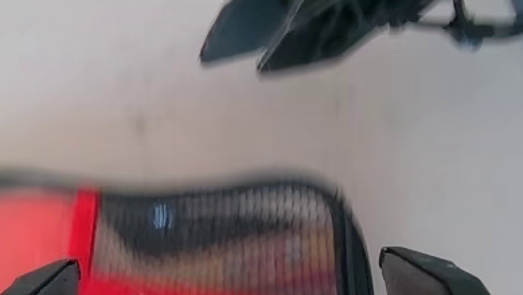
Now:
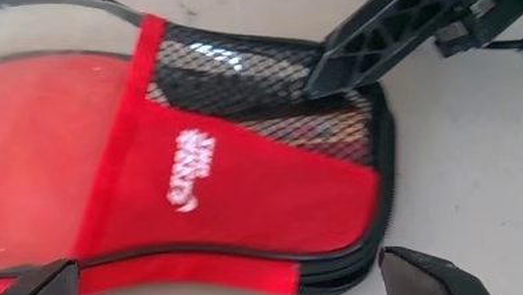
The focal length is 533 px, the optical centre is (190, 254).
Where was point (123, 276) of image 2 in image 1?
out of view
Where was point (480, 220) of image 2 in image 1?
out of view
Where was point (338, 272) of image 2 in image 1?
out of view
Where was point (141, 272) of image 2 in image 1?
out of view
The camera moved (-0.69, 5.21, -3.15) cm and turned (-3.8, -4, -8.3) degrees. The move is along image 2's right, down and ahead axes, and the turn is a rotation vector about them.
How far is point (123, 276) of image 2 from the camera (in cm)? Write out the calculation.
Same point in image 1: out of view, so can't triangulate
Estimated depth ≈ 21.9 cm
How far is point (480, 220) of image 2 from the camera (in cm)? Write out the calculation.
Same point in image 1: out of view, so can't triangulate
Estimated depth ≈ 23.1 cm
